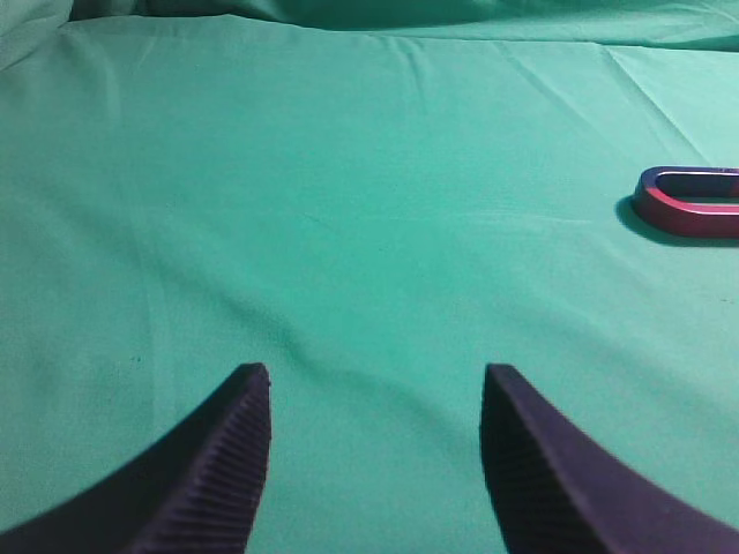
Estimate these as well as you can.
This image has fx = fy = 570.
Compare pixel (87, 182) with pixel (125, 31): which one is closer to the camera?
Pixel (87, 182)
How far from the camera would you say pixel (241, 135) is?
16.0 in
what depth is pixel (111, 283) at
11.1 in
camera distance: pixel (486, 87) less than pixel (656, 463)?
Nope
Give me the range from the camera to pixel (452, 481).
8.4 in
